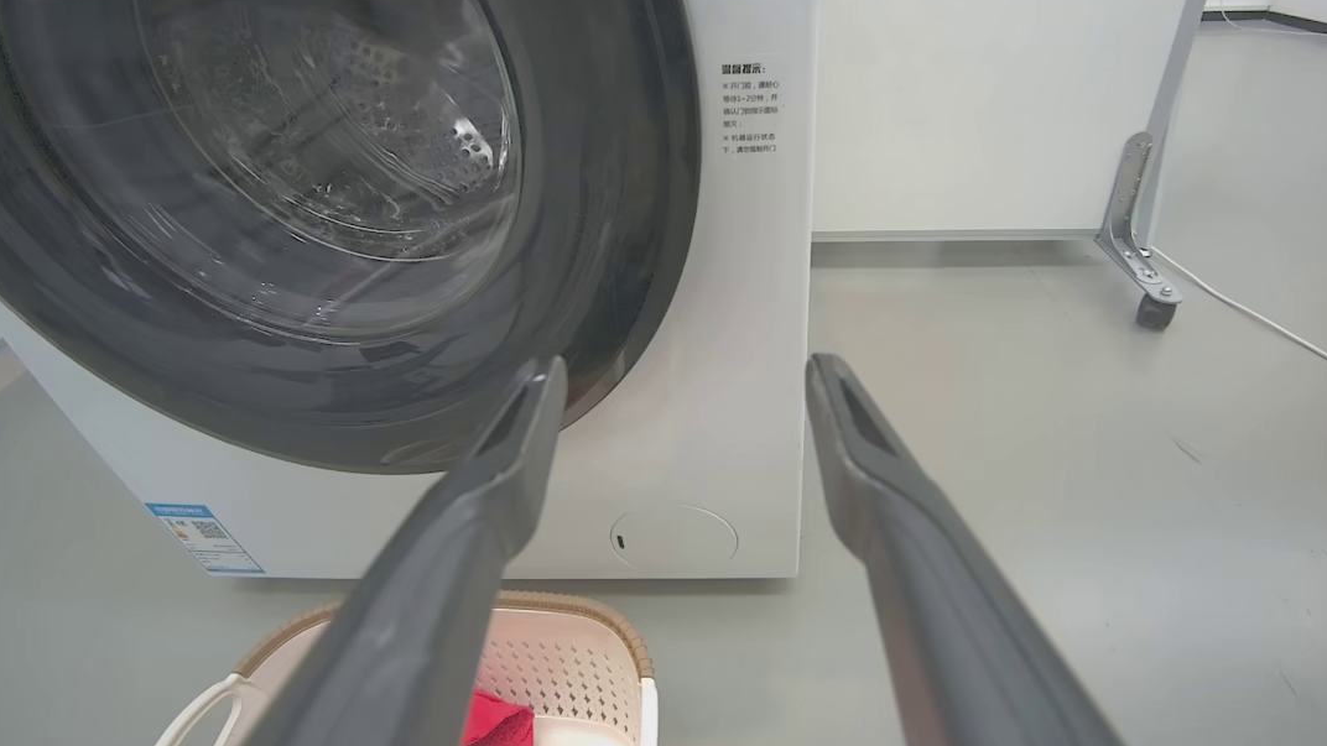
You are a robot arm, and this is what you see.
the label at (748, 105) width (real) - 37 mm
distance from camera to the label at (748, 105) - 342 mm
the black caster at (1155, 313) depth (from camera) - 865 mm
